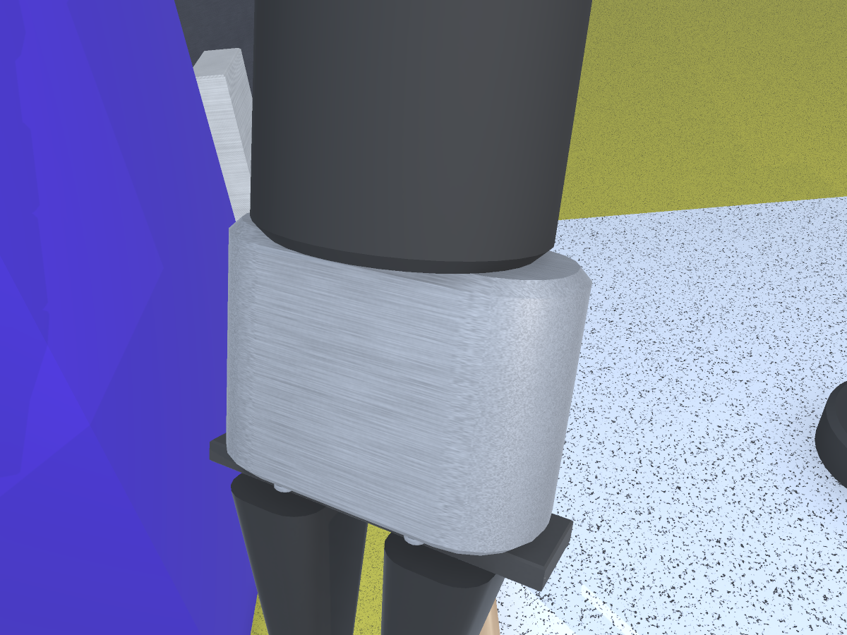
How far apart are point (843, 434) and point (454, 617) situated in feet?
1.199

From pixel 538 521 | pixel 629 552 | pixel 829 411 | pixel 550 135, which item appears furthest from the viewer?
pixel 829 411

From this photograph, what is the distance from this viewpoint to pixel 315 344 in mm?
143

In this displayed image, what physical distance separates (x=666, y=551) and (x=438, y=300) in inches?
13.37

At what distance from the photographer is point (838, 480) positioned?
1.411 feet

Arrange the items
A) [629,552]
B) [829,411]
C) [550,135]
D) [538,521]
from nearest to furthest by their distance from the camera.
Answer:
[550,135], [538,521], [629,552], [829,411]

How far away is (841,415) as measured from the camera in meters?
0.431

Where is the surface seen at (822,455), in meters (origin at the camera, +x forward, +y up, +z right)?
(0.442, -0.086, 0.247)

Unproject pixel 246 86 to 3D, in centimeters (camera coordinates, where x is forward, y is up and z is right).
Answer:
(155.9, 50.6, -38.7)

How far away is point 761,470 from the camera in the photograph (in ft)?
1.464

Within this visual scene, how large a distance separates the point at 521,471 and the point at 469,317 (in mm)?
33

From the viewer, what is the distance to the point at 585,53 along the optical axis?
132.68 inches

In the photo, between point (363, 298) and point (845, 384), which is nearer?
point (363, 298)

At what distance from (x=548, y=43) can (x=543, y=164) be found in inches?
0.79

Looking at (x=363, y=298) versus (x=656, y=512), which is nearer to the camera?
(x=363, y=298)

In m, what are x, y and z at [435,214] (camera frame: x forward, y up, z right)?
(0.118, 0.017, 0.002)

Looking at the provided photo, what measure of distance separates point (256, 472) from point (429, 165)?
83 mm

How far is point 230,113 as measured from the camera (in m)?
1.441

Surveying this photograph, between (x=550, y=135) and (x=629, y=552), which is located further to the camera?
(x=629, y=552)

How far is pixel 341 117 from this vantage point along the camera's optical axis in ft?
0.378

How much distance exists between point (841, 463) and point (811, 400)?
74mm

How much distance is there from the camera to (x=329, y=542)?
17.1cm

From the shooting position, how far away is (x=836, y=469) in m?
0.429
